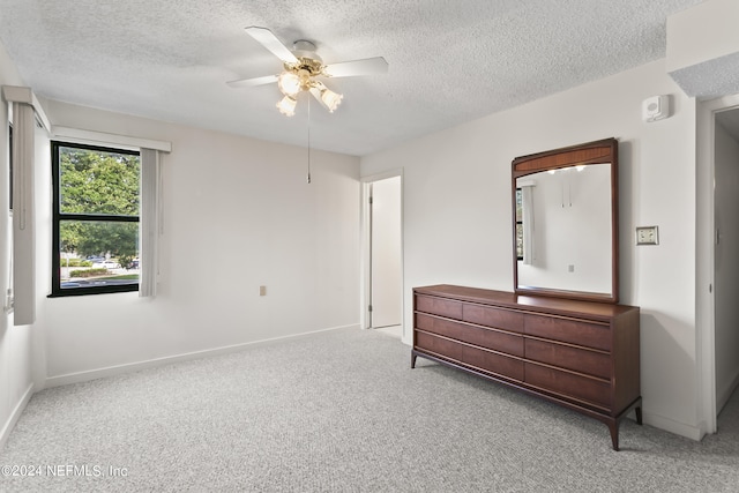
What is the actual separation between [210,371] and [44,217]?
1.89 meters

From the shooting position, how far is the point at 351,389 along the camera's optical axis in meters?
2.88

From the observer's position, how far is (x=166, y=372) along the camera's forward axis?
129 inches

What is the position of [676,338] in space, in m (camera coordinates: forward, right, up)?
(2.22, 1.94, -0.59)

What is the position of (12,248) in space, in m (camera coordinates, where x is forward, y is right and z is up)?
(2.25, -2.30, -0.01)

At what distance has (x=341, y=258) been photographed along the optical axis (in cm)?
473

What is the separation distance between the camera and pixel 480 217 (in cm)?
338

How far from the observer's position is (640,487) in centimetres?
173

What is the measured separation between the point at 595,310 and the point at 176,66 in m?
3.21

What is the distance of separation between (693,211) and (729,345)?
4.91 ft

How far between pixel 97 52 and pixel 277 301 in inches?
110

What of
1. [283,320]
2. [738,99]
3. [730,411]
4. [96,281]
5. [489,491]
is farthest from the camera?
[283,320]

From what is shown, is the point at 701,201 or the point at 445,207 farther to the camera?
the point at 445,207

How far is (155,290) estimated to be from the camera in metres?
3.35

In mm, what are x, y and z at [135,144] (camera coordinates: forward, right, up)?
(3262, -2182, 948)

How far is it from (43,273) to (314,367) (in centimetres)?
241

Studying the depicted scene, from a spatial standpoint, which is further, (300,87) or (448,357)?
(448,357)

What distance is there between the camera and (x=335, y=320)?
15.3ft

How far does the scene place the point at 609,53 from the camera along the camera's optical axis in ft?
7.20

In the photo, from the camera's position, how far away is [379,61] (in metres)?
1.88

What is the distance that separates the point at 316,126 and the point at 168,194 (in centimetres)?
163

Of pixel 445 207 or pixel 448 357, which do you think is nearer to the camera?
pixel 448 357

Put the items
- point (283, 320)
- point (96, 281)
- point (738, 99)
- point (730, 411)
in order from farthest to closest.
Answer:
1. point (283, 320)
2. point (96, 281)
3. point (730, 411)
4. point (738, 99)
